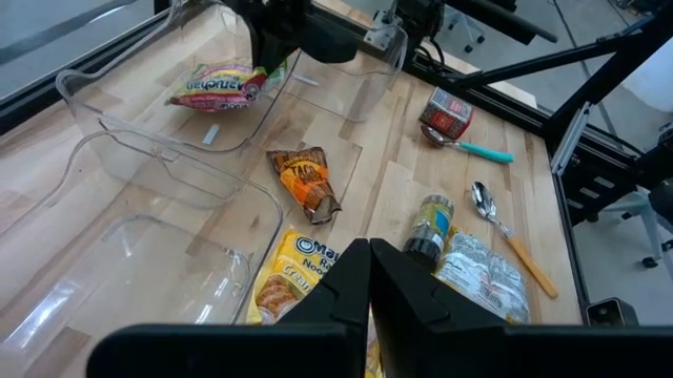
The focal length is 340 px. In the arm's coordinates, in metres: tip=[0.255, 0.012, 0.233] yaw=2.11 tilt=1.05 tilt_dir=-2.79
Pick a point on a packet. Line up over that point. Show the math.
Packet: pixel (221, 86)
Where the gripper would land: below the picture
Offset right in the picture ≈ -0.103 m
Offset up in the picture ≈ 0.309 m
Picture right, in the arm's axes = (cos(yaw), sin(yaw)) = (cos(2.11), sin(2.11)) = (-0.513, 0.858)
Picture up, in the arm's axes = (-sin(yaw), cos(yaw)) = (-0.858, -0.513)
Move = offset right × picture right + offset up × picture up = -0.103 × (-0.513, 0.858) + 0.309 × (-0.858, -0.513) = (-0.212, -0.247) m
New position = tip + move = (0.255, 0.012) + (-0.212, -0.247) = (0.043, -0.235) m
Distance to move = √((-0.212)² + (-0.247)²) = 0.326 m
Lined up before the move (within 0.02 m)? 0.326 ≥ 0.02, so no
